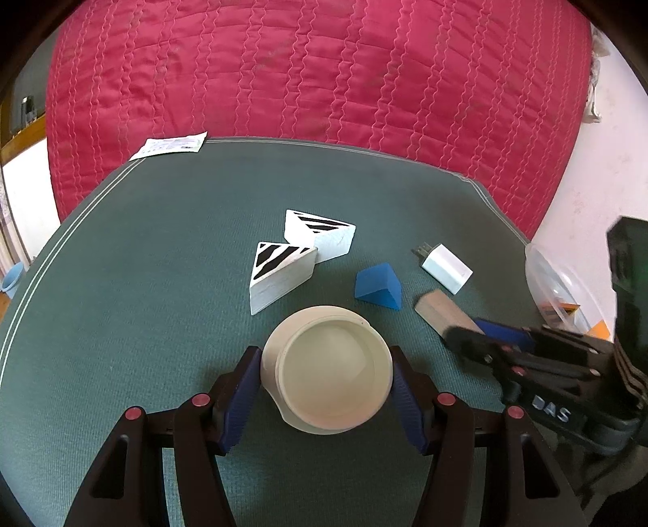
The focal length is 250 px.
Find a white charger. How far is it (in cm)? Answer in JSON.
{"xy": [442, 264], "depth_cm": 20.6}
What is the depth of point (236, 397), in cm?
7.9
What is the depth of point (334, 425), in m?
0.10
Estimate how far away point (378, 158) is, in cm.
45.8
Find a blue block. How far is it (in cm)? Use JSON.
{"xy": [376, 284], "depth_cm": 18.2}
